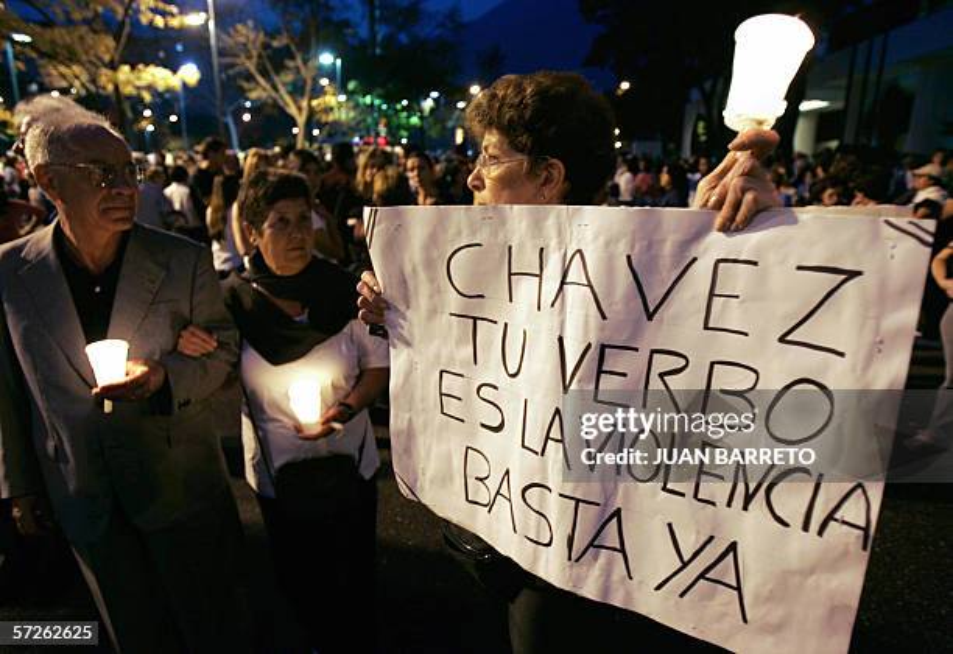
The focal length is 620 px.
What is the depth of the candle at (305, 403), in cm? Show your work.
Opposite edges: (303, 377), (307, 429)
Real span ≈ 16.8 cm
Span in the image = sqrt((307 - 303)^2 + (429 - 377)^2) = 52 px
Depth = focal length * real span / span in the image = 620 * 16.8 / 52 = 200.3 cm
